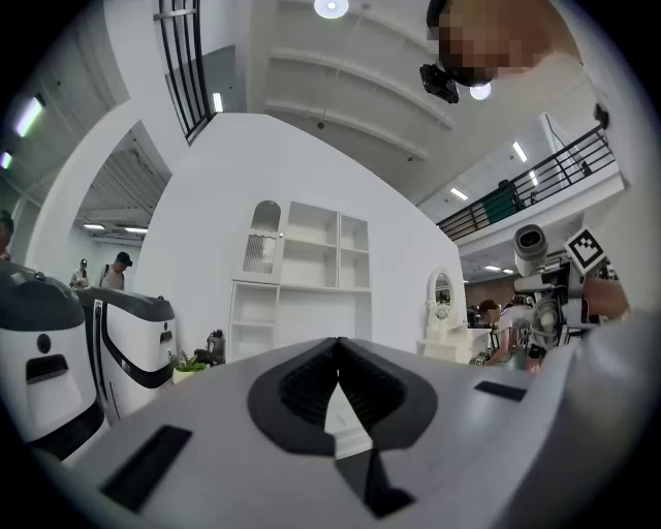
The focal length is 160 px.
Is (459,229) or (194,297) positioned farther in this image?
(459,229)

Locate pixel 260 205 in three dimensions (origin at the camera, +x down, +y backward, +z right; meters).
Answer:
(-0.422, -1.026, -0.538)

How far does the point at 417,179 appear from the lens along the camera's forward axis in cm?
490.1

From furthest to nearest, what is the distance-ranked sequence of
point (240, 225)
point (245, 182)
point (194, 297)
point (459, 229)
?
point (459, 229) → point (245, 182) → point (240, 225) → point (194, 297)

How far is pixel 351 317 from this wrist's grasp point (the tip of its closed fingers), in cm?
135.0

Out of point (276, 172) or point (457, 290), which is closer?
point (276, 172)

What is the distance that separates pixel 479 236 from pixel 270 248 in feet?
15.71

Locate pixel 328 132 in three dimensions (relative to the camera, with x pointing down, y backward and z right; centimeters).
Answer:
(-377.4, -372.2, -18.1)

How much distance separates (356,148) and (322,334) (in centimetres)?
502.0

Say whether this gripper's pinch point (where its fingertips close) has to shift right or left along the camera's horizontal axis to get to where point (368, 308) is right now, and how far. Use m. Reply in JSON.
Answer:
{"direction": "right", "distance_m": 0.261}

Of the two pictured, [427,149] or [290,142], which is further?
[427,149]

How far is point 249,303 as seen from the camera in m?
1.11

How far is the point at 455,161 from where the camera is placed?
12.075 ft

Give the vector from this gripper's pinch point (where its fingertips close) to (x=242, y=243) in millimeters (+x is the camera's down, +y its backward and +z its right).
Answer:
(-183, -811, -612)

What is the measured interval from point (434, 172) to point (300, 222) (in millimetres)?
5532

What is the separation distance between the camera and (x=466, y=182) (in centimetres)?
398.4

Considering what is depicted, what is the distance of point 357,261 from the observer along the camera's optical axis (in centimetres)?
143.7

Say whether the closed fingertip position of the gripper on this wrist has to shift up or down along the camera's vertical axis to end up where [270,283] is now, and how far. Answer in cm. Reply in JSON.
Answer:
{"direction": "down", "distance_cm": 7.5}

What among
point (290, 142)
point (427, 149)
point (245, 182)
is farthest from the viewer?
point (427, 149)

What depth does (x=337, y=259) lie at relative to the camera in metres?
1.16

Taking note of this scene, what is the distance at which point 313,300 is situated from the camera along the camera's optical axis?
51.19 inches

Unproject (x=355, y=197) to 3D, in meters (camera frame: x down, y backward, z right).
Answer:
(-0.756, -1.709, 0.238)

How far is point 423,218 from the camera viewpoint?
2088mm

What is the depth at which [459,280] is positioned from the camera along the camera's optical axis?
2.07 meters

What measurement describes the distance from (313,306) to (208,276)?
91.3 cm

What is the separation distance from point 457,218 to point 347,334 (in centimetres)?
489.8

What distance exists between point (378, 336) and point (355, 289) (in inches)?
23.51
